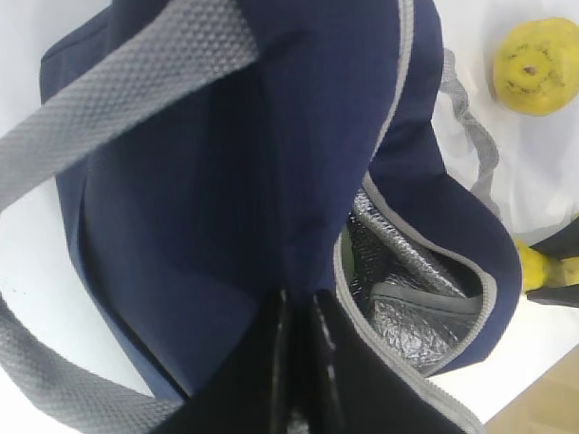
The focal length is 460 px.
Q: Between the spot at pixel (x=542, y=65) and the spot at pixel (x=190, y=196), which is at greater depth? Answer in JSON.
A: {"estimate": "spot at pixel (x=542, y=65)"}
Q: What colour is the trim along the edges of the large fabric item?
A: Light grey
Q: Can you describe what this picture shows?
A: A large navy fabric item with grey trim, possibly a bag, fills much of a pale surface, with a round yellow object at the upper right and another yellow object partly visible at the right edge.
